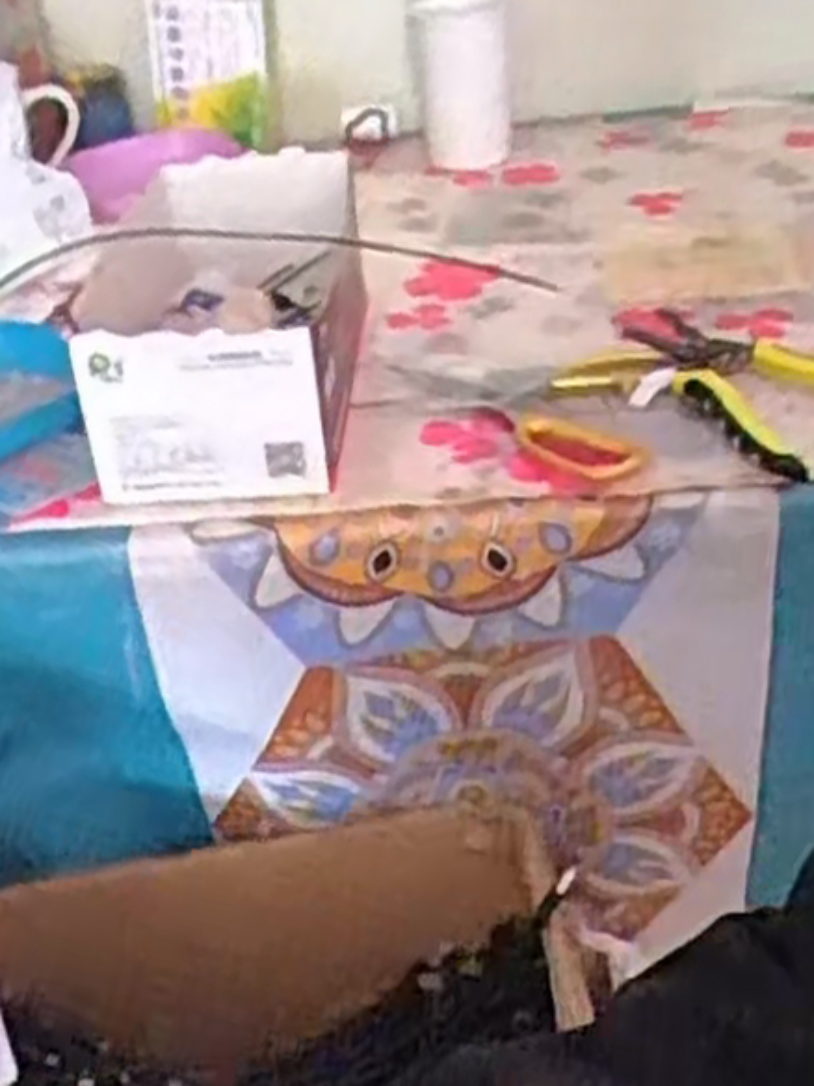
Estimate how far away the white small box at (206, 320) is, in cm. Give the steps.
Endpoints: (244, 158), (244, 500)
Physical size: about 19.7 cm
Size in the image = 500 - 158 = 342 px
Focal length: about 1400 px
Distance from the camera = focal length * physical size / size in the image = 1400 * 19.7 / 342 = 80.6 cm
